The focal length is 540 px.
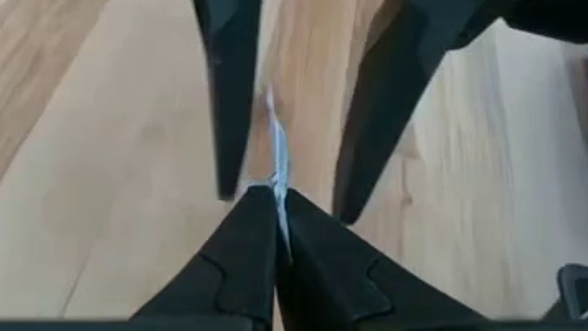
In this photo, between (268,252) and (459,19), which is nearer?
(268,252)

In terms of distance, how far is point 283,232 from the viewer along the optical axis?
8.7 centimetres

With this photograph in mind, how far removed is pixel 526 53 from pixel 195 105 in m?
0.207

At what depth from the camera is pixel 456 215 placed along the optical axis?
25.4cm

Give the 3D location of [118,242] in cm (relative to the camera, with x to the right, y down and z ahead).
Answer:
(-6.7, 2.9, 20.0)

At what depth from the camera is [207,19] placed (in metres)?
0.123

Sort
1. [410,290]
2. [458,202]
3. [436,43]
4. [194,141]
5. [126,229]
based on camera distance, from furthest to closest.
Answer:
[458,202]
[194,141]
[126,229]
[436,43]
[410,290]

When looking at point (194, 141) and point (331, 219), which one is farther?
point (194, 141)

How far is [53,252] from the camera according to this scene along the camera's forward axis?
191 mm

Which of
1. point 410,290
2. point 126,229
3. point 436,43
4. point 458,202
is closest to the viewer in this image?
point 410,290

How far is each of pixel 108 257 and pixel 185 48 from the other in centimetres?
11.4

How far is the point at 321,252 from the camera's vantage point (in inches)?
3.10

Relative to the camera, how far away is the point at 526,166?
0.283m

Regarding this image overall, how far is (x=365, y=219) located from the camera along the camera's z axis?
238 millimetres

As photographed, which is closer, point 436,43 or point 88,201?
point 436,43

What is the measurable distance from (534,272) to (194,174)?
0.151m

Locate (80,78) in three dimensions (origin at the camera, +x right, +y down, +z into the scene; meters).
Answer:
(-0.098, -0.040, 0.234)

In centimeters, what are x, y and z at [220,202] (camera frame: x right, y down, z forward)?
(-3.1, 1.5, 22.2)

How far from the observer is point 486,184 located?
0.269 metres

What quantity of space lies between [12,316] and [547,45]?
1.067 feet

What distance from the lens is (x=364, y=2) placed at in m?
0.321

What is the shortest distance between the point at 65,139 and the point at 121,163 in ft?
0.085

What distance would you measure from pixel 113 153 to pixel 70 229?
0.038 meters
